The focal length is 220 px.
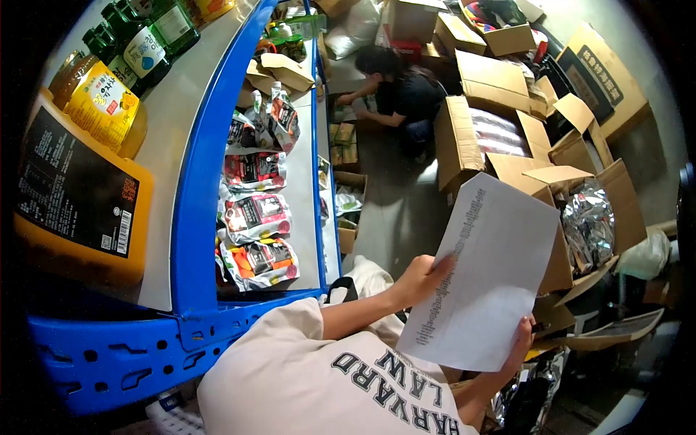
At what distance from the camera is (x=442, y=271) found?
30.3cm

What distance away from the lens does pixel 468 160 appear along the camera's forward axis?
2.613 ft

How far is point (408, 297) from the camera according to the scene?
299 millimetres

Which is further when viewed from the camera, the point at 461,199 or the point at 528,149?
the point at 528,149

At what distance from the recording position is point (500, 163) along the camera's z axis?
0.70 meters

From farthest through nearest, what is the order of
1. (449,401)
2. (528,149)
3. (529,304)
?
(528,149) → (529,304) → (449,401)

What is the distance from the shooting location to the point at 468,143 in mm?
811

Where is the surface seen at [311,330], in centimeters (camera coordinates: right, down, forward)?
(-6.5, 16.4, 30.0)

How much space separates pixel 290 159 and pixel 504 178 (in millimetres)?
781

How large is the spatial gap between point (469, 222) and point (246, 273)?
49.1 centimetres

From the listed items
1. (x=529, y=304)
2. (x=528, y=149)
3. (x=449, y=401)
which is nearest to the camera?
(x=449, y=401)

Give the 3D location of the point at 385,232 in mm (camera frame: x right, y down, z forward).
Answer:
(185, 73, 1366)

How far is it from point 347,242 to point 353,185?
1.206 ft

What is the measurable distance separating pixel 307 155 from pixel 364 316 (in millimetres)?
585

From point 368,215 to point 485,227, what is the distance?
3.713 feet

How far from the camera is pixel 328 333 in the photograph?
311 mm

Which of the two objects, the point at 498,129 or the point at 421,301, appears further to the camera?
the point at 498,129

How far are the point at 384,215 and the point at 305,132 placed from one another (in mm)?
794

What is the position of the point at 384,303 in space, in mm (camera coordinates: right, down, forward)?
(41, 119, 306)

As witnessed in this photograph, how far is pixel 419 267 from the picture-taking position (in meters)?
0.30

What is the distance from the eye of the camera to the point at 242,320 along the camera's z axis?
193 mm

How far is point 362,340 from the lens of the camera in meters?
0.28

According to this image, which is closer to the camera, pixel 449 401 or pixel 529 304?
pixel 449 401
